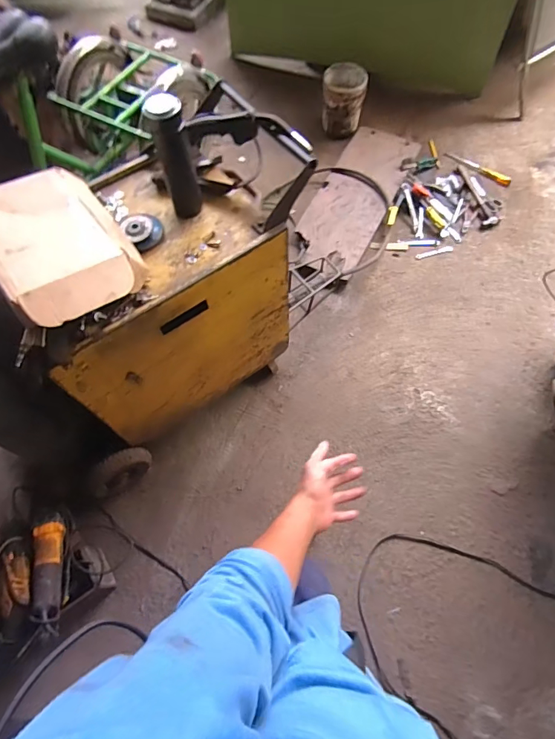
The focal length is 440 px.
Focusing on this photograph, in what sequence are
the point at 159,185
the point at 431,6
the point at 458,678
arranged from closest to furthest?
the point at 159,185
the point at 458,678
the point at 431,6

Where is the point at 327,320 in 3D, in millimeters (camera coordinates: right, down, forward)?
(189, -182, 1631)

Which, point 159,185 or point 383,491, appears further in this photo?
point 383,491

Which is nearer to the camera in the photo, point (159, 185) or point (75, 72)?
point (159, 185)

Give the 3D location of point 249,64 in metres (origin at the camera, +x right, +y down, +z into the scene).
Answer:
(-0.157, -1.704, 2.427)

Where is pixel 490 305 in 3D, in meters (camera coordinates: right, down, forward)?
(0.799, -0.241, 1.632)

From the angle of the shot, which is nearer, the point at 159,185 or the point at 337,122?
the point at 159,185

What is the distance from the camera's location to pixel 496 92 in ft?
7.132

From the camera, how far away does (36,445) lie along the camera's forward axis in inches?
43.77

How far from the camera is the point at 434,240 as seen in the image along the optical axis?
179.7 cm

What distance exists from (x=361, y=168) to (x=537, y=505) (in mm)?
1501

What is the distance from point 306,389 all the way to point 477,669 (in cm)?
91.6

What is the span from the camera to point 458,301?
1.652 metres

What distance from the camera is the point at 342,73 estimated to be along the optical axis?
6.609 feet

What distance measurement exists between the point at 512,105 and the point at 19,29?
2128mm

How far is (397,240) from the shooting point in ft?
5.959

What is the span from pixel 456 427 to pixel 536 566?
443mm

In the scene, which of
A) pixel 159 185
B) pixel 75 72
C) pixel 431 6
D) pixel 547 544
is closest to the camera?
pixel 159 185

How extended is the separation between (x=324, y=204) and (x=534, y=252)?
0.883 m

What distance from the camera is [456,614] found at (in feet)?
3.932

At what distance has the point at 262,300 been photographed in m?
1.109

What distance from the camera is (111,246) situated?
813 millimetres

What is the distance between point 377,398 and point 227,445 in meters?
0.532
